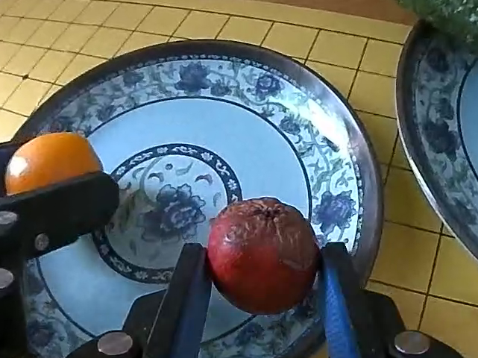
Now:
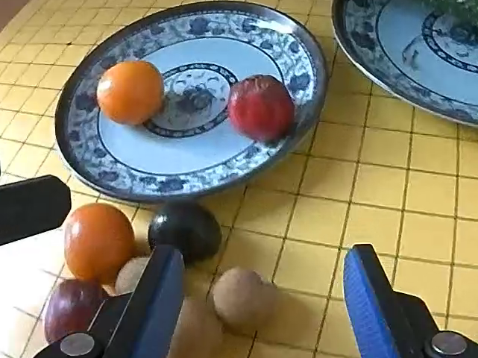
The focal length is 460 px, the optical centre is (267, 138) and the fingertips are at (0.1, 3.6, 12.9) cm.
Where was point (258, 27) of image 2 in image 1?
[279, 93]
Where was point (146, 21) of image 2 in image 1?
[120, 62]
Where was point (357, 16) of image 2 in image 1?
[431, 88]
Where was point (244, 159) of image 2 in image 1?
[236, 347]
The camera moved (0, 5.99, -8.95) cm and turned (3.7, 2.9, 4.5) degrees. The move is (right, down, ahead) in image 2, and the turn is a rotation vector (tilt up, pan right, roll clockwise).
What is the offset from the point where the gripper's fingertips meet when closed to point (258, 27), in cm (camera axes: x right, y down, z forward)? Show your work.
Same point in image 1: (279, 93)
Lens distortion: small
Corrected for the turn = (279, 93) rotated by (-3.7, -2.9, -4.5) degrees = (253, 123)
Shift in y = 123 − 27 = 96 px
Pixels from centre = 123 − 138 = -15 px
Depth = (focal length × move down − pixels from centre × move ahead) ÷ shift = (460 × 5.99 − (-15) × (-8.95)) ÷ 96 = (2755.4 − 134.25) ÷ 96 = 2621.15 ÷ 96 = 27.3 cm
Right of the camera = (x − centre x) × depth ÷ focal length = (258 − 267) × 27.3 ÷ 460 = -0.5 cm
Down from the camera = (y − centre y) × depth ÷ focal length = (27 − 138) × 27.3 ÷ 460 = -6.6 cm
Offset = (right, down, depth) − fingertips = (-0.5, -6.6, 27.3) − (0.1, 3.6, 12.9) = (-0.6, -10.2, 14.4) cm
Between the fingers? no
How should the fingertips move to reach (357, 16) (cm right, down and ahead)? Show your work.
Same point in image 1: (431, 88)
Lens distortion: small
Corrected for the turn = (431, 88) rotated by (-3.7, -2.9, -4.5) degrees = (401, 107)
Shift in y = 107 − 16 = 91 px
Pixels from centre = 107 − 138 = -31 px
Depth = (focal length × move down − pixels from centre × move ahead) ÷ shift = (460 × 5.99 − (-31) × (-8.95)) ÷ 91 = (2755.4 − 277.45) ÷ 91 = 2477.95 ÷ 91 = 27.2 cm
Right of the camera ≈ 5.6 cm
Down from the camera ≈ -7.5 cm
Offset = (right, down, depth) − fingertips = (5.6, -7.5, 27.2) − (0.1, 3.6, 12.9) = (5.5, -11.1, 14.3) cm
Between the fingers? no
